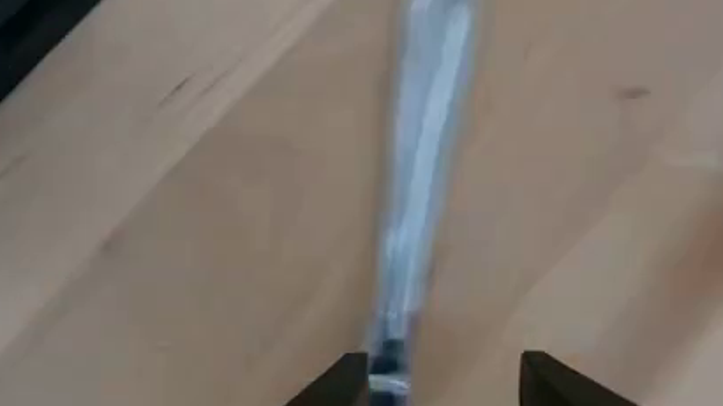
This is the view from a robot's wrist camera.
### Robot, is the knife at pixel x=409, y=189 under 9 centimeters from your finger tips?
Yep

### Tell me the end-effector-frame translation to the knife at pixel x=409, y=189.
Left: 0.4 centimeters, then up: 2.3 centimeters, then forward: 6.2 centimeters

